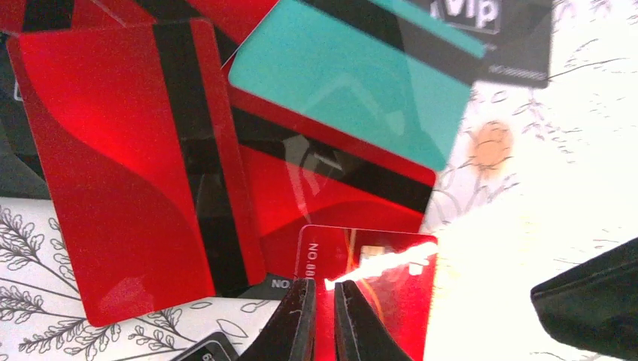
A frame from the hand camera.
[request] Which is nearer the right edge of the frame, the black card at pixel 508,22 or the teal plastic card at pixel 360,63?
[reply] the black card
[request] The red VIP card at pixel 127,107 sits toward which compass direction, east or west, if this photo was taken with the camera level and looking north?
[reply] west
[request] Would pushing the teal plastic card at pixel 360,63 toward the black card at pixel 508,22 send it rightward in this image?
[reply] yes
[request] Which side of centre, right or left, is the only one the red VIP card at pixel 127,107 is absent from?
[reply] right
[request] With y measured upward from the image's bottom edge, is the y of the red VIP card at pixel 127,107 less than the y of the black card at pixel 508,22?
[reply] yes
